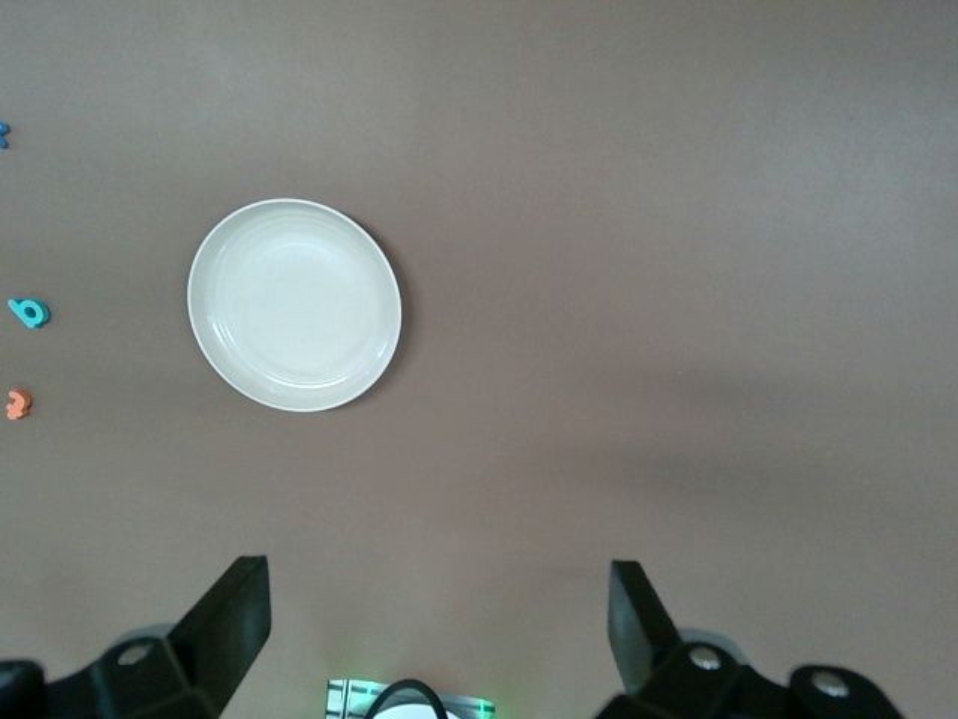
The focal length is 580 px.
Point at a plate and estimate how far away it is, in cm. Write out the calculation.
Position in the image: (294, 306)
Edge pixels: (294, 199), (294, 411)
Apparent span = 411 - 199 = 212 px
True span ≈ 20.1 cm
Depth = focal length × true span / apparent span = 580 × 20.1 / 212 = 55.0 cm
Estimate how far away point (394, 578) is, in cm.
63.5
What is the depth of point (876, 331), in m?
0.548
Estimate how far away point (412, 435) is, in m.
0.589
